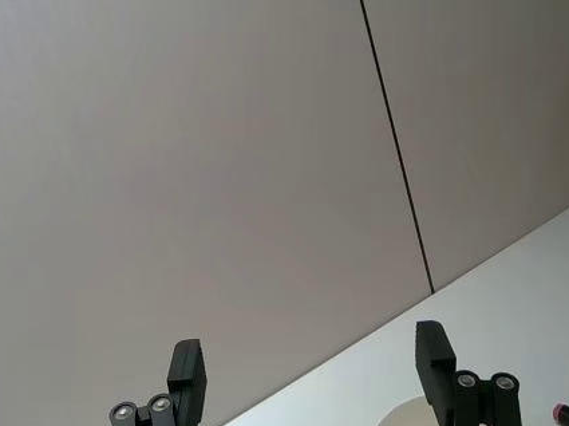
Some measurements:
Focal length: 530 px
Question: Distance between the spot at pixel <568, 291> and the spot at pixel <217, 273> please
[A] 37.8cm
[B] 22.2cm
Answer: A

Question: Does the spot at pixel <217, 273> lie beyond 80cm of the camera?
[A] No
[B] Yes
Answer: A

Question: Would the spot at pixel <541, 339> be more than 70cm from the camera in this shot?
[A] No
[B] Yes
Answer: A

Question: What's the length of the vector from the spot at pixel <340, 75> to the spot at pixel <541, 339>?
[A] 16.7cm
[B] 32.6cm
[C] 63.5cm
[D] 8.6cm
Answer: B

